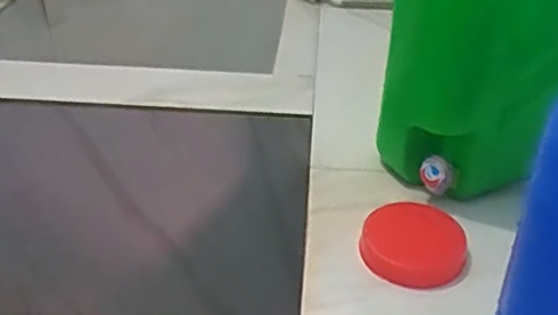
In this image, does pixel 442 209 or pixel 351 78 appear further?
pixel 351 78

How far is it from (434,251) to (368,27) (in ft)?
2.04

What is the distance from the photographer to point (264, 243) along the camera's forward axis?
1.21 meters

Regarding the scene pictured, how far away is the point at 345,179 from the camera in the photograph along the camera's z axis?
0.89 m

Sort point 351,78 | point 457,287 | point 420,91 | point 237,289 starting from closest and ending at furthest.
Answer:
point 457,287, point 420,91, point 351,78, point 237,289

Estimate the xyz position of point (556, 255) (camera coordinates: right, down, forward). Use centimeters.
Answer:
(15.3, 5.4, 35.4)

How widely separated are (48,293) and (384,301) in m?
0.82

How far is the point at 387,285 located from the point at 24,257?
0.79m

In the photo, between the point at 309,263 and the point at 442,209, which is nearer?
the point at 309,263

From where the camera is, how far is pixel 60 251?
3.998ft

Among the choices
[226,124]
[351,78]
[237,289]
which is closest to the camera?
[226,124]

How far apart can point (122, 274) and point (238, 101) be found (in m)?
0.44

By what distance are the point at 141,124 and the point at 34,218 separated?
30.9 cm

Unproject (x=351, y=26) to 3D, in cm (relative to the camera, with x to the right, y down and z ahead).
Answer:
(14.1, -25.4, 124.9)

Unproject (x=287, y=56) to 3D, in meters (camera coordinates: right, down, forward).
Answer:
(0.015, -0.177, 1.132)

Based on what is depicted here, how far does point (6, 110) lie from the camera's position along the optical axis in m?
1.05

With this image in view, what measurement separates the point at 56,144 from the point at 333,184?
48.0 cm

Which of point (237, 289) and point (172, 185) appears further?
point (237, 289)

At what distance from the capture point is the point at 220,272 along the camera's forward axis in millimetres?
1244

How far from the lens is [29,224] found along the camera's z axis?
3.907ft

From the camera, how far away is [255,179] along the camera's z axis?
1.11m

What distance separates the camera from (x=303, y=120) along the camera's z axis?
3.394ft

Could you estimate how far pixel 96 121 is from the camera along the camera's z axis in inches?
41.20
